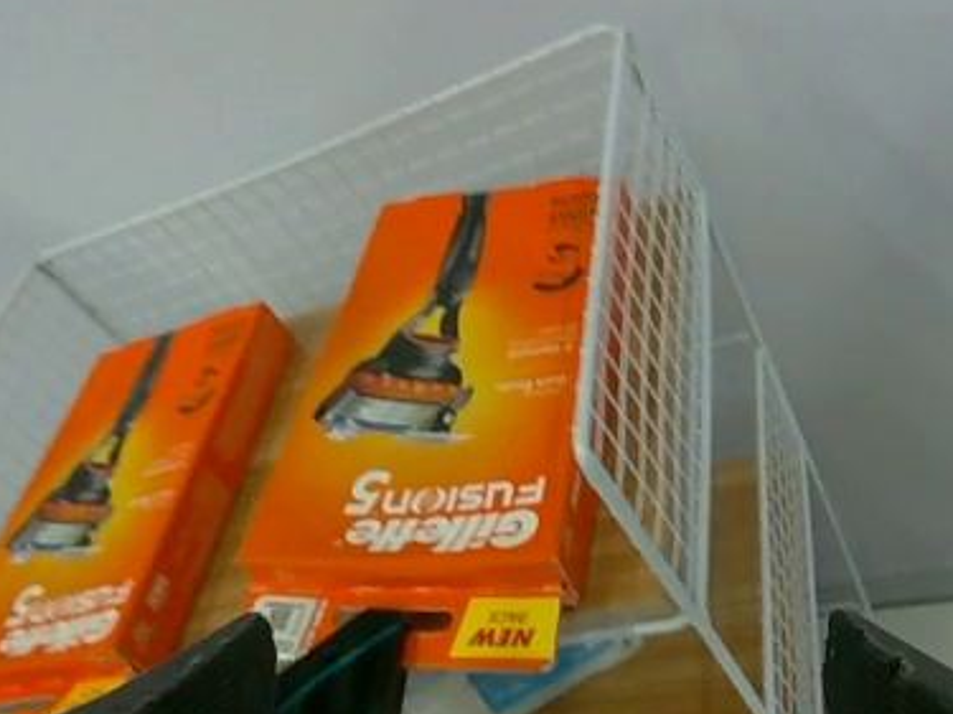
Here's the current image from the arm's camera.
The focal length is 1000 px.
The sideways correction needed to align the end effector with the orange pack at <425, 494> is 3.5 cm to the left.
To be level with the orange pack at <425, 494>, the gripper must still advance 11.0 cm.
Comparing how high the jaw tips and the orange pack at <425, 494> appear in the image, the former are lower.
